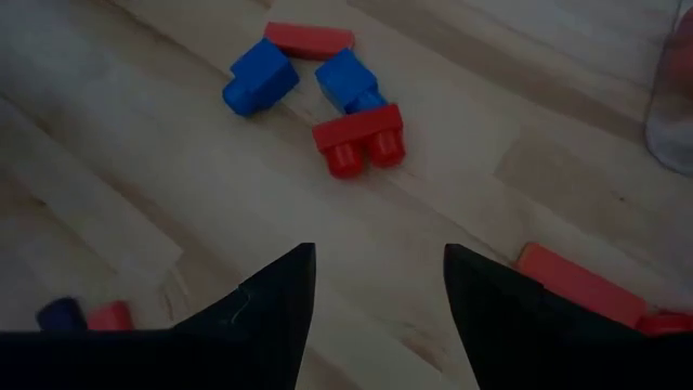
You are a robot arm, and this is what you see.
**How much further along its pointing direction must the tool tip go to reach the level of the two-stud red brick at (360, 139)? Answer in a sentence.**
To be level with the two-stud red brick at (360, 139), the gripper must still advance 15.4 cm.

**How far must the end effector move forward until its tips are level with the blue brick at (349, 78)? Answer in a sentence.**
Along where the gripper points, the separation between its tips and the blue brick at (349, 78) is 17.8 cm.

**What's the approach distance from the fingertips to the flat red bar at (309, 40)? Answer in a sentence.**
The flat red bar at (309, 40) lies ahead of the gripper tips, along the gripper axis, by 22.2 cm.

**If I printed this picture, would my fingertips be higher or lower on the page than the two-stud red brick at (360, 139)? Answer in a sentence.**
The fingertips are lower in the picture.

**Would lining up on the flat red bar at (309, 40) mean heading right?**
No.

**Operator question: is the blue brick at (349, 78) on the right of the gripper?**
No.

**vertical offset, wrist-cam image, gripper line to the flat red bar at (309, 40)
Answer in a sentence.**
In the gripper's frame, the flat red bar at (309, 40) sits relative to its pointing line, up or down, at 7.4 cm up.

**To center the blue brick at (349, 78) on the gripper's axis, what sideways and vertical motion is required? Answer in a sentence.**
To center the blue brick at (349, 78) on the tool axis, the gripper moves 1.1 cm left and 4.6 cm up.

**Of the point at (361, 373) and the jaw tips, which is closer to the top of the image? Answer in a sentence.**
The jaw tips are closer to the top edge than the point at (361, 373).

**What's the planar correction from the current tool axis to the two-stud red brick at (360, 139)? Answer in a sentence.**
The lateral and vertical move bringing the gripper in line with the two-stud red brick at (360, 139) is 0.4 cm left and 0.5 cm up.

